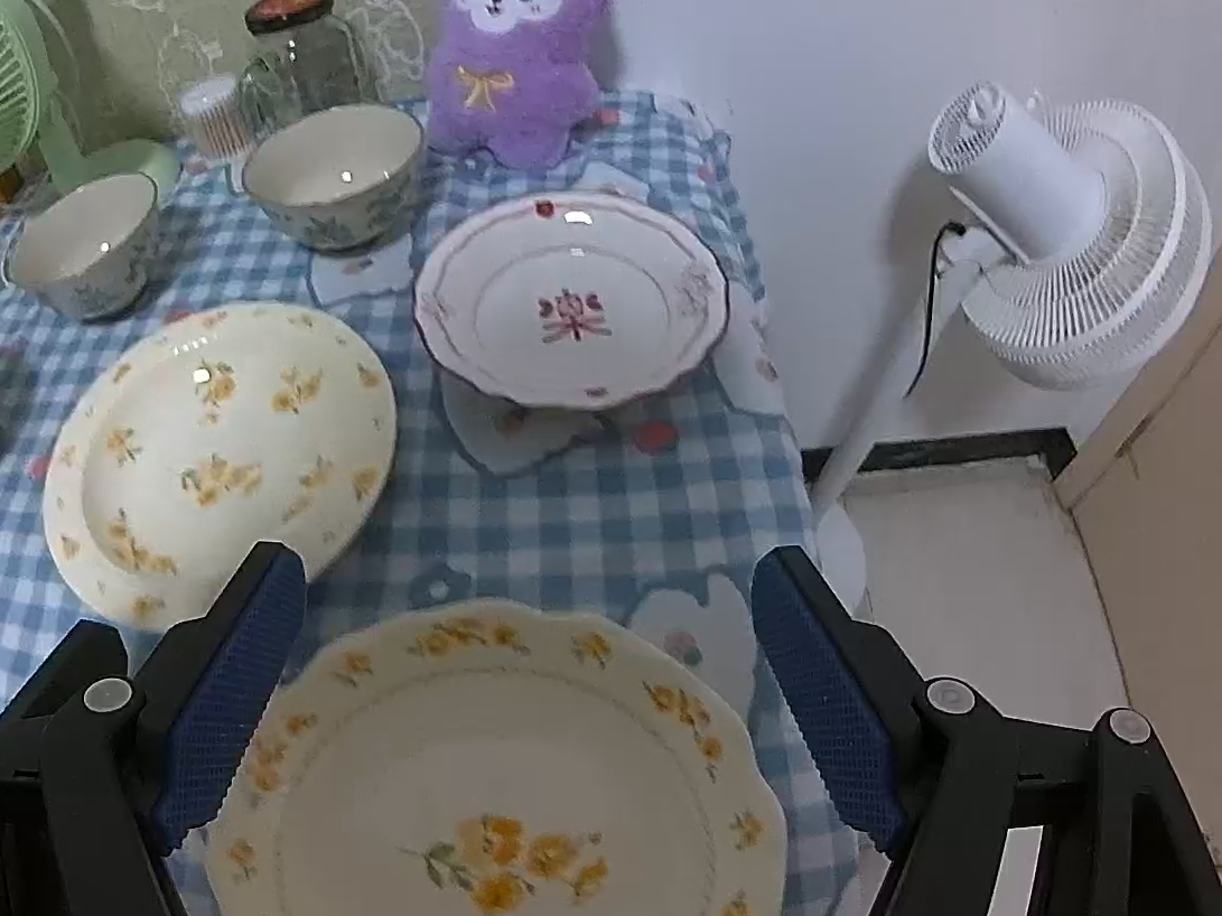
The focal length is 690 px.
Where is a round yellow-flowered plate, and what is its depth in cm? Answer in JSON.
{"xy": [497, 834], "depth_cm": 22.6}
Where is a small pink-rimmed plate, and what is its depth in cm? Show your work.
Pixel: (566, 298)
Edge pixels: (416, 291), (727, 308)
Apparent size = √((727 − 416)² + (308 − 291)²) = 311 px
Physical size ≈ 17.4 cm
Depth = focal length × physical size / apparent size = 690 × 17.4 / 311 = 38.6 cm
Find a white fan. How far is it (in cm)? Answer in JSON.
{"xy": [1082, 263], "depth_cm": 43.3}
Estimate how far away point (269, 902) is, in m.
0.192
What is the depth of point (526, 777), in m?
0.239
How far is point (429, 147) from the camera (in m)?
0.543
